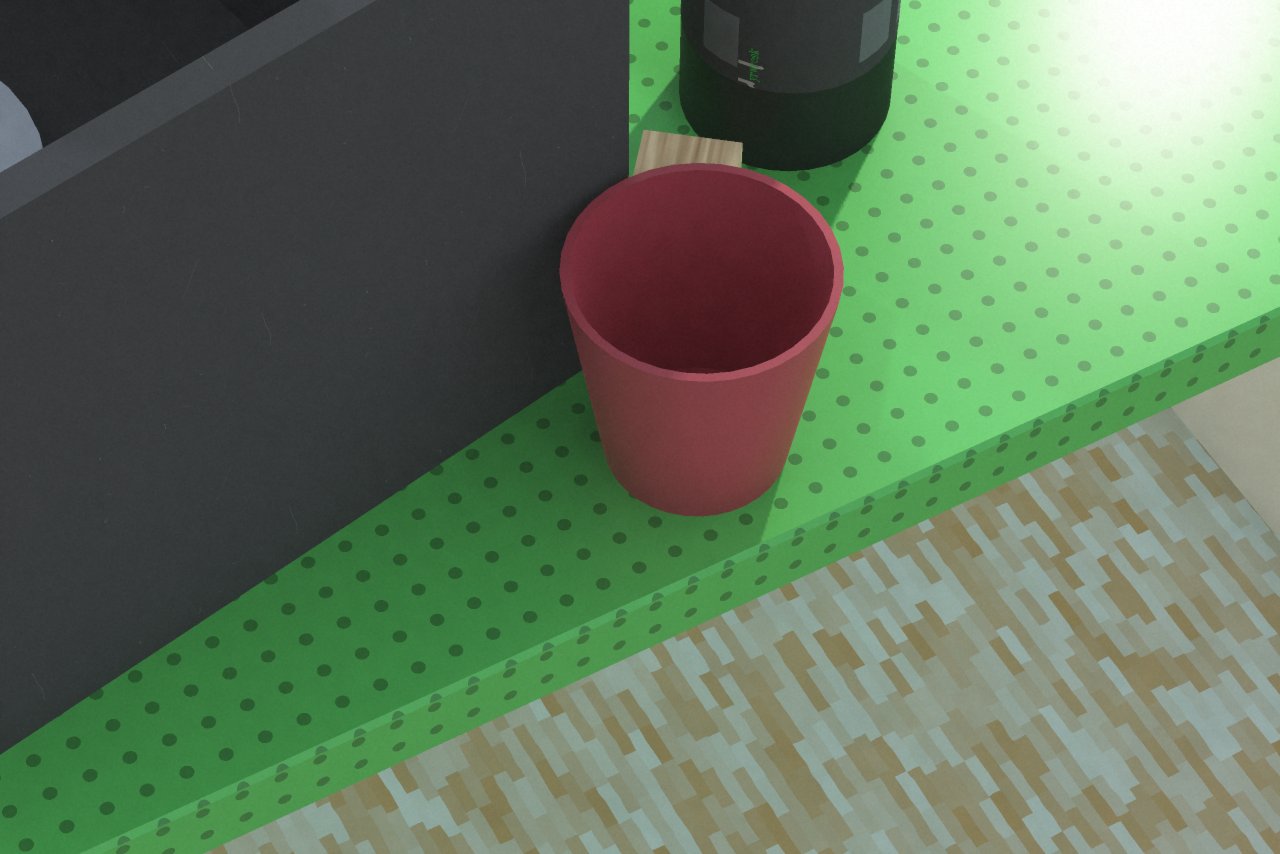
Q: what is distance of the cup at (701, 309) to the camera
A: About 1.034 metres
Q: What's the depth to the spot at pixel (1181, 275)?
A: About 1.083 metres
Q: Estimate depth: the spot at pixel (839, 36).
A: About 1.060 metres
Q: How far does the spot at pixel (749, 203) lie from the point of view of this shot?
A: About 0.998 metres
